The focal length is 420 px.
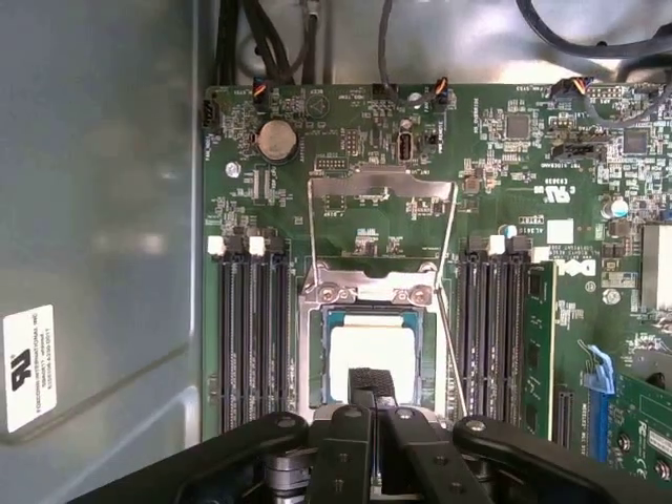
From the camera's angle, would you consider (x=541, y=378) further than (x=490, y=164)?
No

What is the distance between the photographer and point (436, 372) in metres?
0.212

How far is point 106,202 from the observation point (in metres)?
0.140

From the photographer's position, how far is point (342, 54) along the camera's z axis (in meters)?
0.228

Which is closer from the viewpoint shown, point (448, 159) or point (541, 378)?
point (541, 378)

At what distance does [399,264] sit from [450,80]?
0.343 ft

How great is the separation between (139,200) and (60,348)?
0.064 m

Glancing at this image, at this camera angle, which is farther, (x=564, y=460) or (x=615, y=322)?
(x=615, y=322)

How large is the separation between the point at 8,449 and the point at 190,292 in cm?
11.2

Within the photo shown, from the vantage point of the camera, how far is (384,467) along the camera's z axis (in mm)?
113

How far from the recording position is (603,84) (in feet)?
0.677

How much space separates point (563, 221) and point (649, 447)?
0.348ft

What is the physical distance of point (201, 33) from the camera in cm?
21.6

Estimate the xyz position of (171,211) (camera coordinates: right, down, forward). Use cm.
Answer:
(-7.6, -2.1, 18.9)

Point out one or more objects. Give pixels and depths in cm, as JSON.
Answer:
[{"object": "cpu", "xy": [374, 341], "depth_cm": 20.7}, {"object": "green card", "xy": [540, 348], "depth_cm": 18.9}]

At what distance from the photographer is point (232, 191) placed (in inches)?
8.58

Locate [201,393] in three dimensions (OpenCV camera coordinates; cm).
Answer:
(-7.2, 7.3, 22.0)

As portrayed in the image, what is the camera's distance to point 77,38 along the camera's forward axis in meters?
0.118
